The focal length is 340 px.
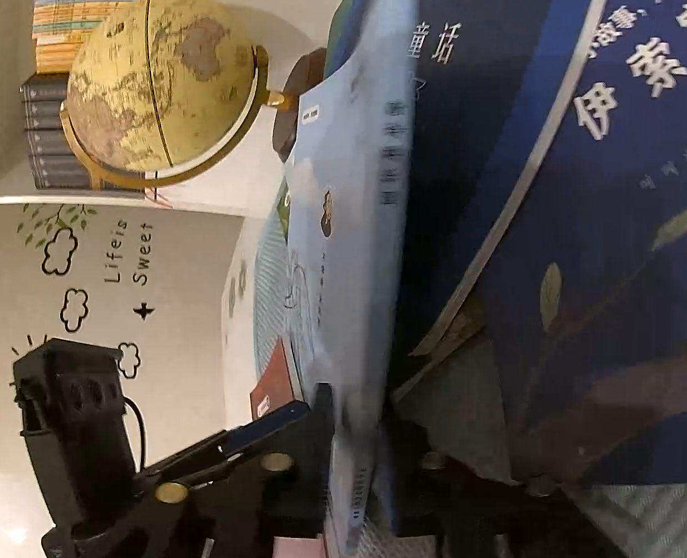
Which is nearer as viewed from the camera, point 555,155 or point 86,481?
point 555,155

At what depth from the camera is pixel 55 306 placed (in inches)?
51.04

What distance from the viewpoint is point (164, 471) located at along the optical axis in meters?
0.111

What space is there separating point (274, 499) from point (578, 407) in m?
0.080

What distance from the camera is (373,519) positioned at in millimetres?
135

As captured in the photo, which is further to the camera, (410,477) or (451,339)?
(451,339)

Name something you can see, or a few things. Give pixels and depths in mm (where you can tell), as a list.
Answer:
- bookshelf [35, 40]
- globe [164, 84]: 224 mm

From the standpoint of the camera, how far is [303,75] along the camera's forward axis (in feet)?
1.007

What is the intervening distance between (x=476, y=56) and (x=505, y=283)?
0.088 m

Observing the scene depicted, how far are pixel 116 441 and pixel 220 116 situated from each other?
0.283m

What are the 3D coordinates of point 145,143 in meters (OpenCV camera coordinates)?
(-0.179, -0.126, 0.258)

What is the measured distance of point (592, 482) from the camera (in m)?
0.058

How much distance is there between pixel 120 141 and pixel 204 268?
1625mm

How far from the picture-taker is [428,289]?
125 millimetres

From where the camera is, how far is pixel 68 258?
145.0cm

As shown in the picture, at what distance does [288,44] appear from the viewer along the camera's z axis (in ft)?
1.208

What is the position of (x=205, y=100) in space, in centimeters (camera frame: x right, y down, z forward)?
(-12.2, -16.2, 26.0)
